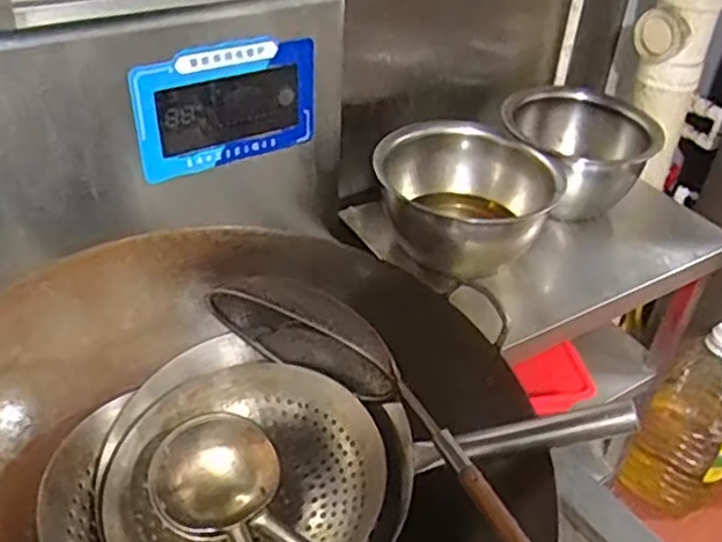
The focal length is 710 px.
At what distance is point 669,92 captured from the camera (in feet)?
4.408

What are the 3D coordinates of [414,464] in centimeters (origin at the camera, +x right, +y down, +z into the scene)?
(5.5, 19.7, 72.5)

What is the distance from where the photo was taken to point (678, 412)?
5.840 ft

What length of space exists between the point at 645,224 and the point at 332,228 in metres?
0.710

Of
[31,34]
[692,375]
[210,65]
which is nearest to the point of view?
[31,34]

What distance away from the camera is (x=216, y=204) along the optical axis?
1162mm

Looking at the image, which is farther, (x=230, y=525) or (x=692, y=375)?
(x=692, y=375)

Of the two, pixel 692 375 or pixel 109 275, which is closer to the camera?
pixel 109 275

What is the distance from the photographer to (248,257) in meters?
0.873

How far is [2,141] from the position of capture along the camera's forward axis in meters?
0.825

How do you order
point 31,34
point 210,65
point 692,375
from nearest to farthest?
point 31,34 < point 210,65 < point 692,375

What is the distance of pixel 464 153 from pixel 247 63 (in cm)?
40.8

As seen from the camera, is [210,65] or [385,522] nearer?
[385,522]

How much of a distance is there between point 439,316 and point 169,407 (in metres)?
0.316

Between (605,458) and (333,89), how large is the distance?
122.0 centimetres

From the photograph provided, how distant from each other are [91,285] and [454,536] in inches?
19.11

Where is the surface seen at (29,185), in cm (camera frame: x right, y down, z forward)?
(-38.7, -10.0, 86.5)

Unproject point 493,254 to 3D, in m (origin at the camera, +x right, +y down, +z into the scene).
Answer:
(0.211, -0.027, 1.127)

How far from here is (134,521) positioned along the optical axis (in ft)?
2.432

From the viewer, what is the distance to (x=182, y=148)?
3.126 feet

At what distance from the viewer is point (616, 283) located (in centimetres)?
129.5

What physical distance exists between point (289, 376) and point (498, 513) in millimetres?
321

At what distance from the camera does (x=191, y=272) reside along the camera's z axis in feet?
2.846
